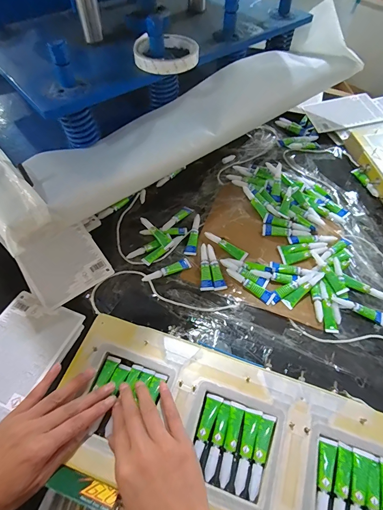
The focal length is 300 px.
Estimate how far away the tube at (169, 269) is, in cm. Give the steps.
Edge pixels: (143, 281), (189, 260)
Real size ≈ 8.2 cm
Apparent size = √((189 − 143)² + (281 − 260)²) = 51 px
Depth = focal length × real size / apparent size = 300 × 8.2 / 51 = 48.2 cm
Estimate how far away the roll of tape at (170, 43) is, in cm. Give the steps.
Edge pixels: (133, 53), (199, 55)
Real size ≈ 9.1 cm
Apparent size = √((199 − 133)² + (55 − 53)²) = 66 px
Depth = focal length × real size / apparent size = 300 × 9.1 / 66 = 41.4 cm
